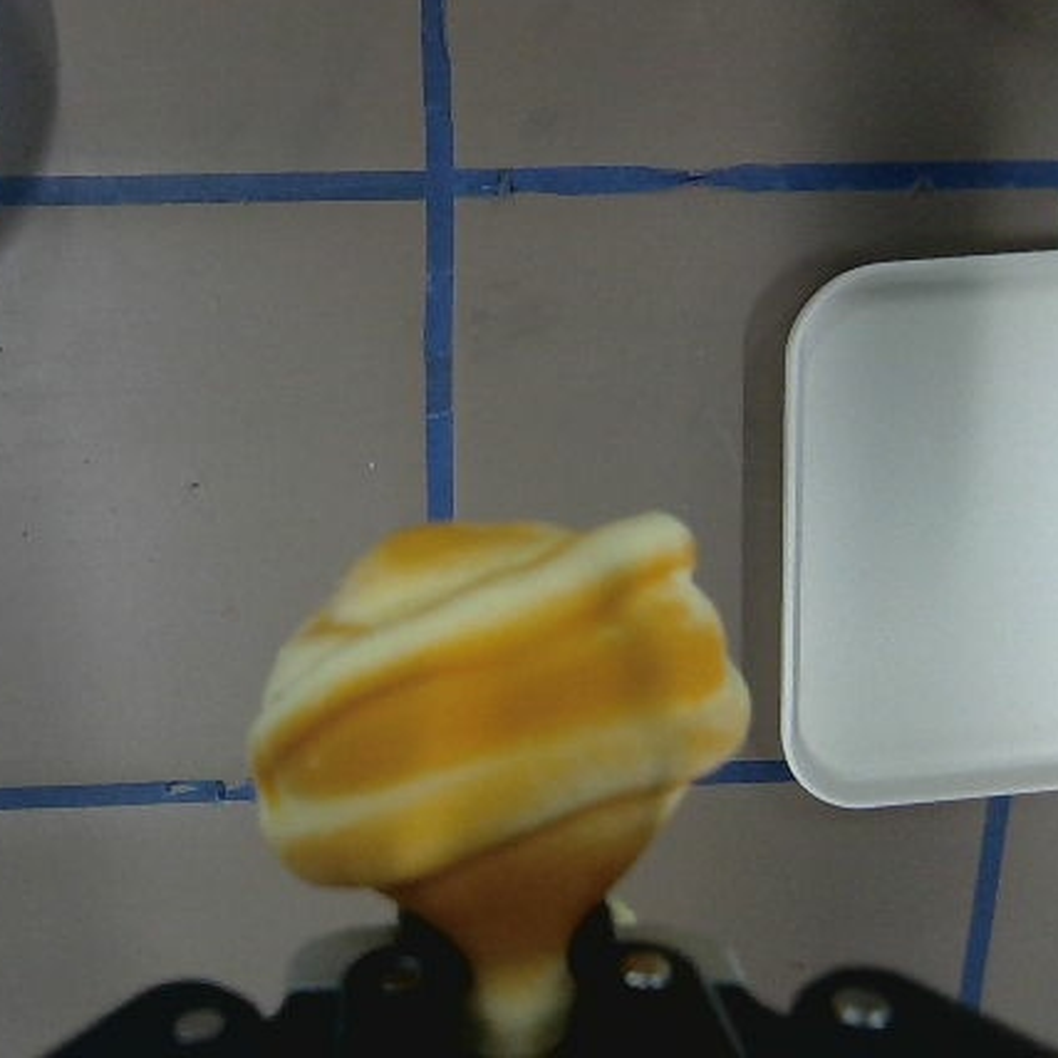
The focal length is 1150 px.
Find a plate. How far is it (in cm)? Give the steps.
Pixel: (989, 407)
Edges: (986, 258), (986, 794)
Span in pixels = 794 - 258 = 536 px
Physical span: about 22.2 cm
Depth = focal length * physical span / span in pixels = 1150 * 22.2 / 536 = 47.6 cm
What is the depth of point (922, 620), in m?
0.46
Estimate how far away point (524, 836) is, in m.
0.12
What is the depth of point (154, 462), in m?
0.43
